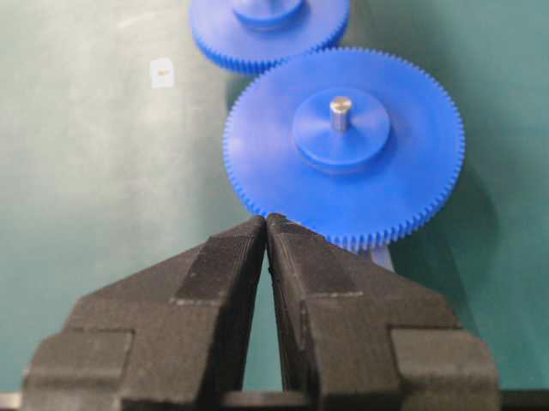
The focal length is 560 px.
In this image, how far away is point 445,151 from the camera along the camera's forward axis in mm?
330

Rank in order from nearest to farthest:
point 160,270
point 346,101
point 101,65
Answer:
point 160,270 < point 346,101 < point 101,65

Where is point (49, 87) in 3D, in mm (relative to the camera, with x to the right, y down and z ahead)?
(-185, -105, 464)

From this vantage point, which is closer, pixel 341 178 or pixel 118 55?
pixel 341 178

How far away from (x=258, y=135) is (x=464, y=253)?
0.151 meters

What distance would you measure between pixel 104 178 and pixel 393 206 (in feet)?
0.710

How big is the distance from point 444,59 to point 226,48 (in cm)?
17.1

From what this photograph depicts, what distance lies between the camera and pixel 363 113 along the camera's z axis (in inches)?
13.37

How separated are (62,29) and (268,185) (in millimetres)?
289

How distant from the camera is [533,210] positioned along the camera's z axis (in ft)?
1.197

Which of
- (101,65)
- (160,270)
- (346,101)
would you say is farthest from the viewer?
(101,65)

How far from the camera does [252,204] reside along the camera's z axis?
0.327 m

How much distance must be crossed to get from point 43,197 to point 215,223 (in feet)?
0.437

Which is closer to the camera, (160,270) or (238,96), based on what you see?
(160,270)

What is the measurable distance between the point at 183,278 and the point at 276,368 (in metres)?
0.249

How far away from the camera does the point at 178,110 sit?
1.437ft

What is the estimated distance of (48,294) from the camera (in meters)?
0.371

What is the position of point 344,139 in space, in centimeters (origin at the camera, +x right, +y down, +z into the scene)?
(4.3, -4.4, 33.2)

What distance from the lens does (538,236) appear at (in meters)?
0.356

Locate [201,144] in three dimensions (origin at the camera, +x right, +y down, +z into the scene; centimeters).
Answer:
(-5.3, -5.2, 41.9)

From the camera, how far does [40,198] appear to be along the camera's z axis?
410mm

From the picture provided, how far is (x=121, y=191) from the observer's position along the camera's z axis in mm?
406

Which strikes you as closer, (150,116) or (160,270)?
(160,270)
